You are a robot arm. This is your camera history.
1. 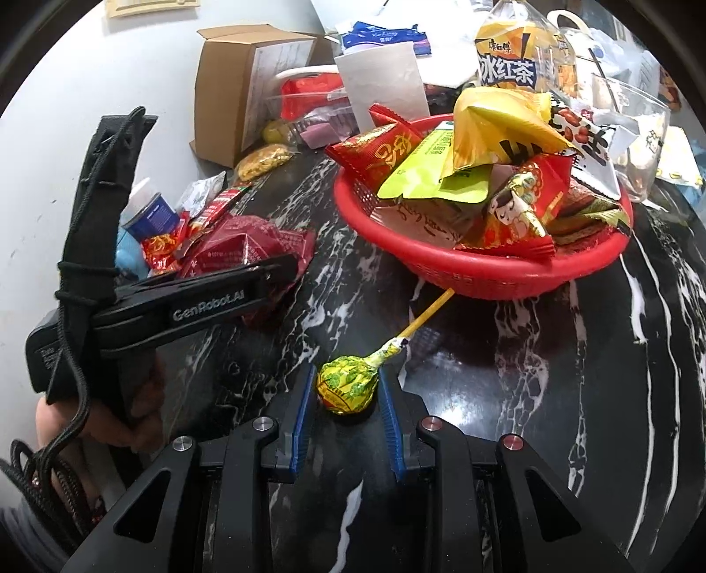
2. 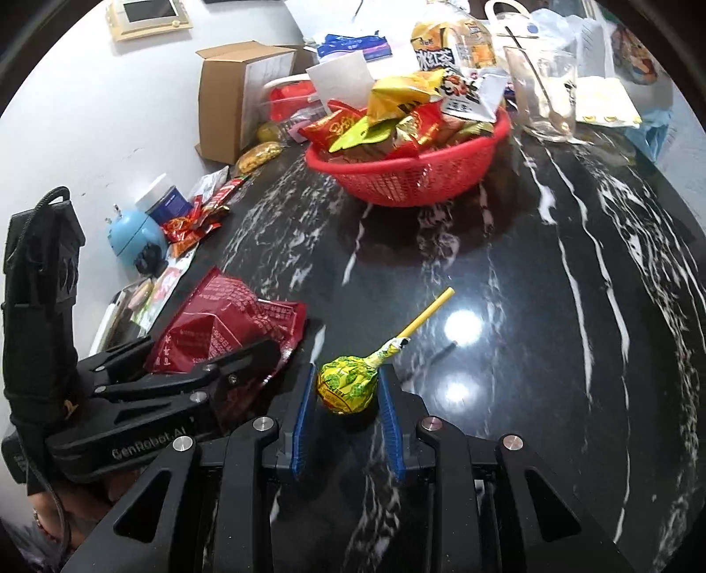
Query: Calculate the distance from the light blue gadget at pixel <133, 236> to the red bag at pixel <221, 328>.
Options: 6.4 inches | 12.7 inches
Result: 12.7 inches
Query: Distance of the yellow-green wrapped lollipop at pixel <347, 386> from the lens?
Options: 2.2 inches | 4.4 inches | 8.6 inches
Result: 4.4 inches
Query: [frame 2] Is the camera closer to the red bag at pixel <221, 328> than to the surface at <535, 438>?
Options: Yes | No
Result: No
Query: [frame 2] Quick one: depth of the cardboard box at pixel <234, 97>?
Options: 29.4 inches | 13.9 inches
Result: 13.9 inches
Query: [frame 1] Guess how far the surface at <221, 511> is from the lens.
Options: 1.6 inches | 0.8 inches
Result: 1.6 inches
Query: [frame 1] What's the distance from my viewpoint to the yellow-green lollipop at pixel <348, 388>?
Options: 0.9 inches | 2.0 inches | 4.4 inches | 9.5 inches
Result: 4.4 inches
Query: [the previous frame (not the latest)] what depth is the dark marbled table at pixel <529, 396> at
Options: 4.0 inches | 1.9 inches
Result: 4.0 inches
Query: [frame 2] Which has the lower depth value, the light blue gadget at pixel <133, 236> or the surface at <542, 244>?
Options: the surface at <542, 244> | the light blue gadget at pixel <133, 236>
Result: the surface at <542, 244>
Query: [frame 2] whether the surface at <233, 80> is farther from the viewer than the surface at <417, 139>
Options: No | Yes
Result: Yes
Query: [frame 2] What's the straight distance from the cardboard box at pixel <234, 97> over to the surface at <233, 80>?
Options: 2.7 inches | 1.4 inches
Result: 1.4 inches
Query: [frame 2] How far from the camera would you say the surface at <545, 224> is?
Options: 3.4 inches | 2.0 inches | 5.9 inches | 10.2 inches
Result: 5.9 inches
